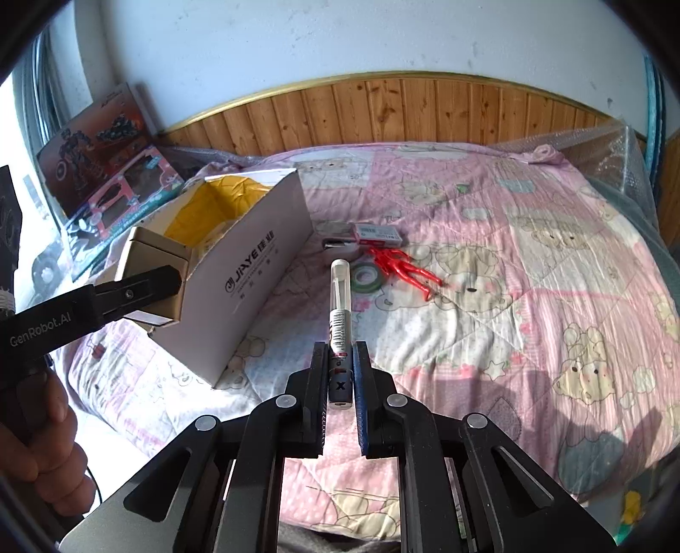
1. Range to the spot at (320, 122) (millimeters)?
659 mm.
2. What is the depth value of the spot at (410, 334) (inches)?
11.3 in.
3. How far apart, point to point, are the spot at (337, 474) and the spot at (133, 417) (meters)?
0.290 m.
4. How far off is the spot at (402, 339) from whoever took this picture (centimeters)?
28.5 cm.
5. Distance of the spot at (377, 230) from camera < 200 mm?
No.
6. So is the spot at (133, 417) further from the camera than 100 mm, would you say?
Yes.
